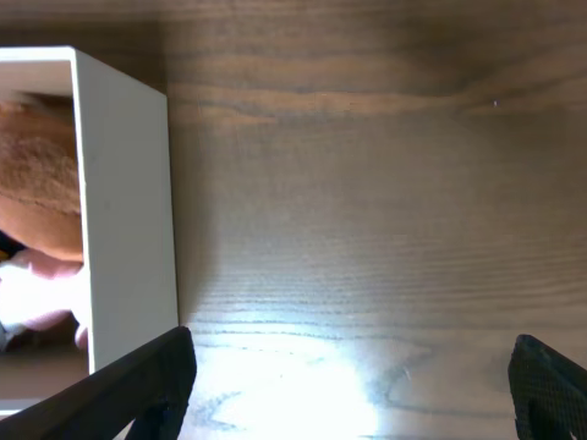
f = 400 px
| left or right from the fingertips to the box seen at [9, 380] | left |
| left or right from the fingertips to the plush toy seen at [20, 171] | left |
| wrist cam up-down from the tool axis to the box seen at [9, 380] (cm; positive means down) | 11.7 |
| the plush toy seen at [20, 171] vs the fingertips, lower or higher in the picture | higher |
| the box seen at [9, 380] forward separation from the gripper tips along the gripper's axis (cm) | 10.2 |
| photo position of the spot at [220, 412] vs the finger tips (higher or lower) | lower |
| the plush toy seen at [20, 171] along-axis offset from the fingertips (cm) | 12.6 |
